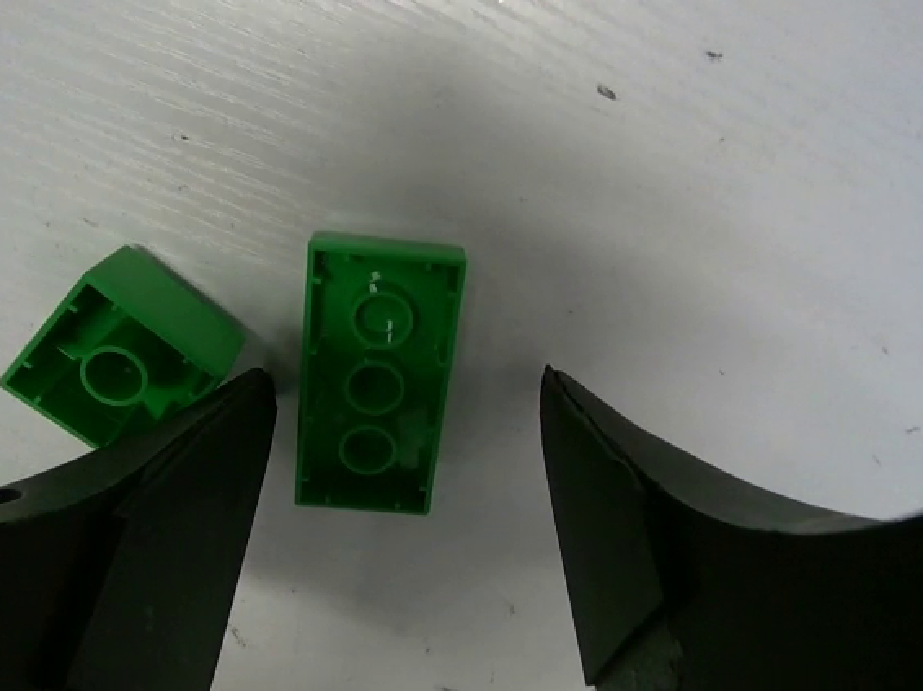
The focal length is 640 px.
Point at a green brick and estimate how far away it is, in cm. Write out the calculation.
Location: (136, 344)
Edge pixels: (70, 430), (186, 285)
Apparent size = sqrt((186 - 70)^2 + (430 - 285)^2) = 186 px
Real size: about 3.7 cm
Depth = focal length * real size / apparent size = 640 * 3.7 / 186 = 12.7 cm
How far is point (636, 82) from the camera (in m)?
0.13
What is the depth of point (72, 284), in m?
0.14
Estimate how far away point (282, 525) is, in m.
0.17
